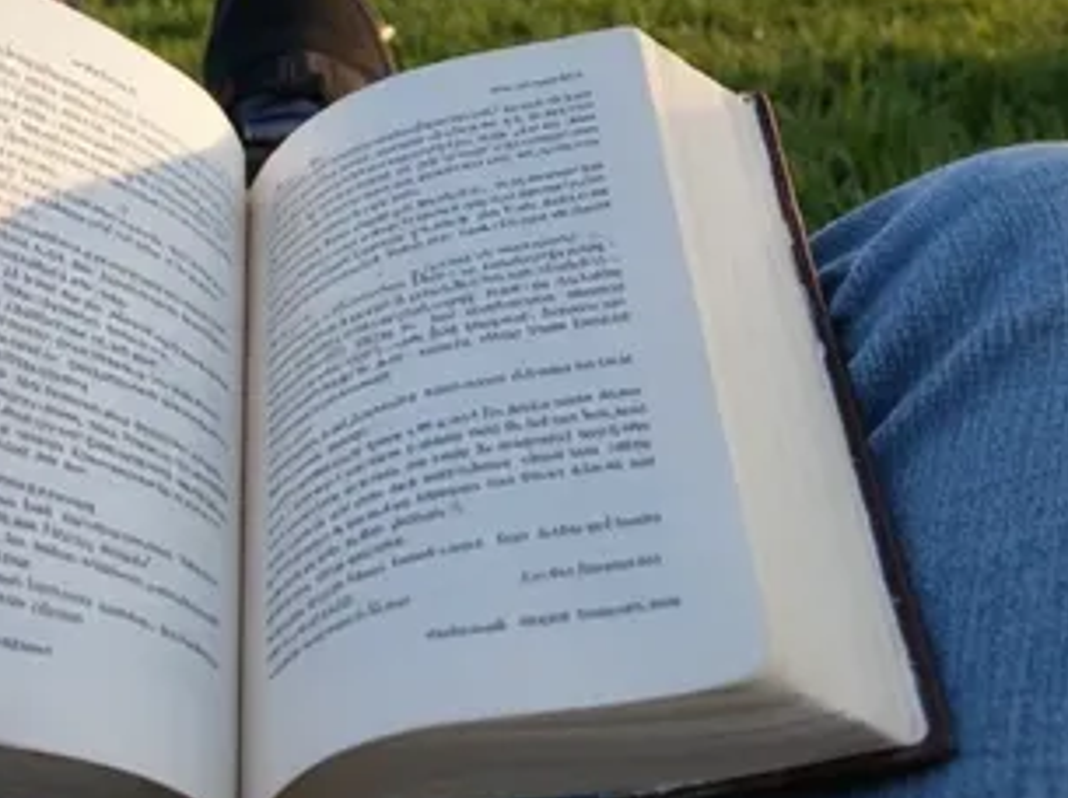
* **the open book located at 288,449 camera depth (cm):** 56.4
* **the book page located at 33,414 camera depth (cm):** 53.4
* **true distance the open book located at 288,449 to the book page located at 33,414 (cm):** 6.5
